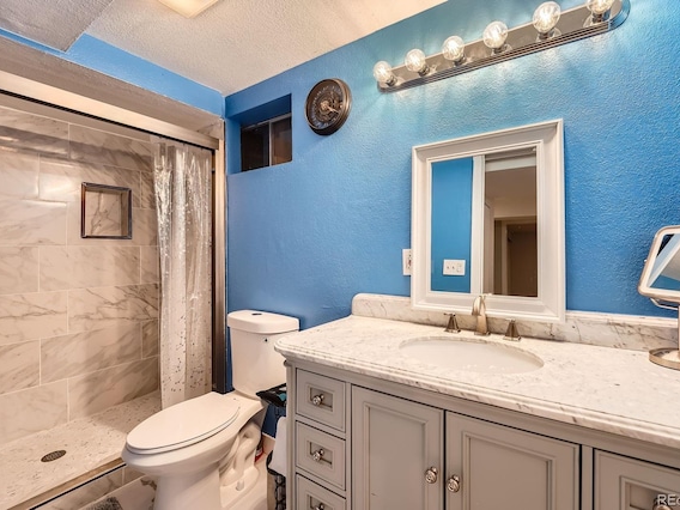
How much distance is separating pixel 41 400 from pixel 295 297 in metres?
1.63

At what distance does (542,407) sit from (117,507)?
6.45 ft

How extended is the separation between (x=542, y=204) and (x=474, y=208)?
23cm

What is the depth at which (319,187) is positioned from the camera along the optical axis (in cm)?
167

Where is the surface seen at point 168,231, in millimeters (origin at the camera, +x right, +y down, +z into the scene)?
(-997, -135, 1912)

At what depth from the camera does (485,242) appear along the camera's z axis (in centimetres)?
119

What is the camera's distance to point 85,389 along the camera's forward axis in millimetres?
2118

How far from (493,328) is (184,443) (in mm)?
1254

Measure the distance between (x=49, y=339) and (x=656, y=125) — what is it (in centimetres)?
301

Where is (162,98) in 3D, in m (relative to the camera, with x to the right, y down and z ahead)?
(-0.98, -0.87, 1.82)

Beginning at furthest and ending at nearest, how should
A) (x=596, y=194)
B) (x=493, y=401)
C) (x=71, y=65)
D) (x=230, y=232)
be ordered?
(x=230, y=232) > (x=71, y=65) > (x=596, y=194) > (x=493, y=401)

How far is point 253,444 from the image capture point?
167 cm

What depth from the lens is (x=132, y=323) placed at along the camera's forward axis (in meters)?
2.35

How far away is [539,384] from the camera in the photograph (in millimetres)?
709

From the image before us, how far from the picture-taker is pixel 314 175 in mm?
1690

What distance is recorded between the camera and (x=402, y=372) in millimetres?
815

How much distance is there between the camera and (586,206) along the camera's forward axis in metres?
1.02

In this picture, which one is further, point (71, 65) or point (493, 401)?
point (71, 65)

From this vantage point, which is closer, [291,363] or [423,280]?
[291,363]

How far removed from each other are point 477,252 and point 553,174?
1.18 feet

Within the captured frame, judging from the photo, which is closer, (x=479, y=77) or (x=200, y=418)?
(x=479, y=77)

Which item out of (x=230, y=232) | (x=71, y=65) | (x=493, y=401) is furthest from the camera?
(x=230, y=232)

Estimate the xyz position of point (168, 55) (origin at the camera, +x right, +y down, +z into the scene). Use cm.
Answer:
(-87, -101, 167)
